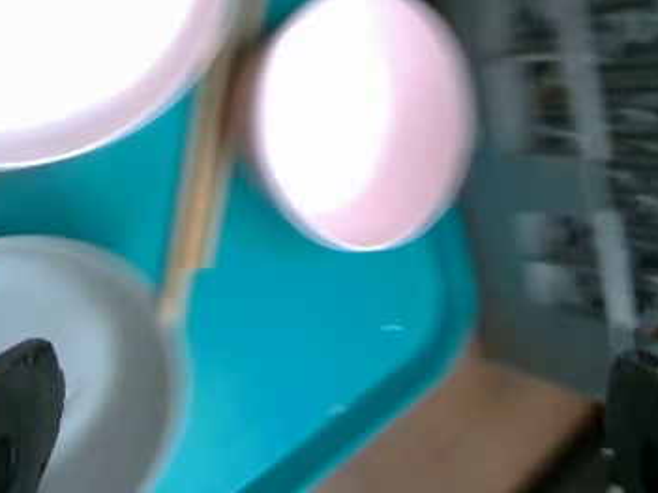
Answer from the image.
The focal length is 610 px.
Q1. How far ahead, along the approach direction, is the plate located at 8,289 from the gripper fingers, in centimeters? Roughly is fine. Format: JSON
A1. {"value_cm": 11}

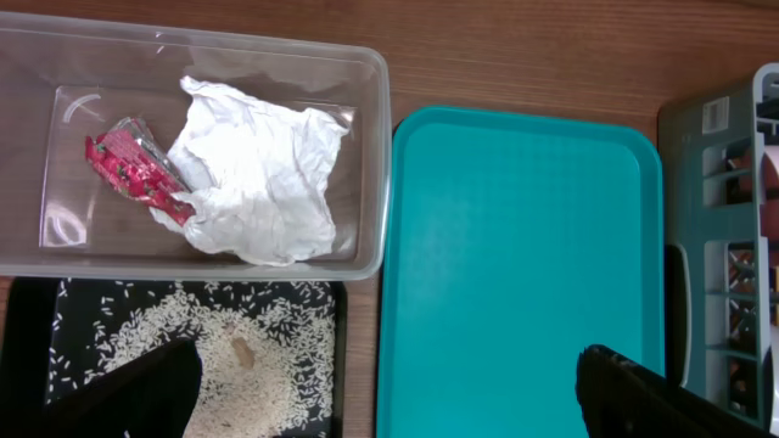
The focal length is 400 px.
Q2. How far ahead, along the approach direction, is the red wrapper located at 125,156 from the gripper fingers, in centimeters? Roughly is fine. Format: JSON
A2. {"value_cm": 26}

